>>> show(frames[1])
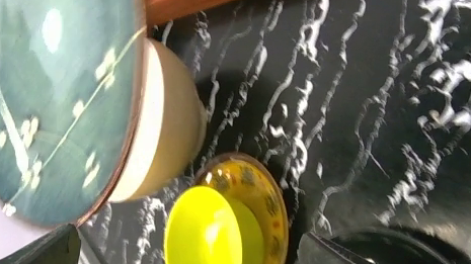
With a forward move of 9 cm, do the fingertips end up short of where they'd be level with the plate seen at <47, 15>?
yep
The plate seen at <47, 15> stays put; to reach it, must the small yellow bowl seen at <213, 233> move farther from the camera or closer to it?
closer
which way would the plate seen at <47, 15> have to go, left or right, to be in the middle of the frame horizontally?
right
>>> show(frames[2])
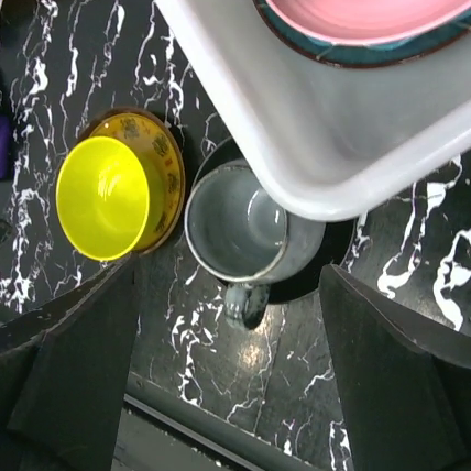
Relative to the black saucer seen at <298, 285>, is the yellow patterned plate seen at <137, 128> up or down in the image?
up
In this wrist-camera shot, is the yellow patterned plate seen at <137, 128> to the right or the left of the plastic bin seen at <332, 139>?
left
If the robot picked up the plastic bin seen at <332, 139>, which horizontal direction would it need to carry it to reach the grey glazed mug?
left
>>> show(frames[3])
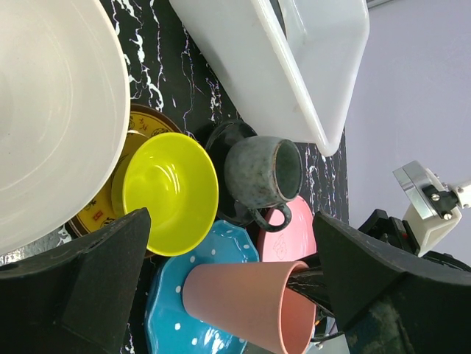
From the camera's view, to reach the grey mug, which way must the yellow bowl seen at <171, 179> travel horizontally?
right
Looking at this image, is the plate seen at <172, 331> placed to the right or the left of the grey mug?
left
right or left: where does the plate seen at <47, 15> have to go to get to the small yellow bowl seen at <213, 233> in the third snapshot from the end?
right
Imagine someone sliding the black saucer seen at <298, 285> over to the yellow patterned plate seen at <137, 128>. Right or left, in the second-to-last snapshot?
left
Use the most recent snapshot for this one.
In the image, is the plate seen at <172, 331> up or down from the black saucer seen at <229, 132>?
down
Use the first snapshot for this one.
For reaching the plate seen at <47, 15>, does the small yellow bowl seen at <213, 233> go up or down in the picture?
up
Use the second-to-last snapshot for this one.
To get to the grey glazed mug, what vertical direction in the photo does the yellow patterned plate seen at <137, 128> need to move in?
down
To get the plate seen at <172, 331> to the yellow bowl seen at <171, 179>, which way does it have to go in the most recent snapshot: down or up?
up
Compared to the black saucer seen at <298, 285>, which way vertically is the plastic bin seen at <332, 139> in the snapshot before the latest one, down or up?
up
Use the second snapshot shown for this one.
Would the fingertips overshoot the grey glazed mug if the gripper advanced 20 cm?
yep
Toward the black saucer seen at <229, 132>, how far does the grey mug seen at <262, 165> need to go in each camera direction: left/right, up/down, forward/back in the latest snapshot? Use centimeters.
3.9 cm to the left, then 4.8 cm up, then 5.3 cm forward
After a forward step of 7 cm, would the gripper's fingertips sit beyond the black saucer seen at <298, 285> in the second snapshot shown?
nope
